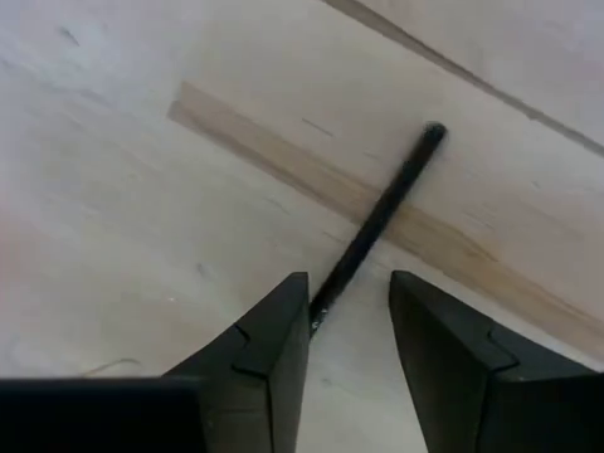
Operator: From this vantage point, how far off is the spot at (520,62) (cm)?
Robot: 9.2
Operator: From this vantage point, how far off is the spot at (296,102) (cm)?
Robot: 10.4
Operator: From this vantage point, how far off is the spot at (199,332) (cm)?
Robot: 12.3
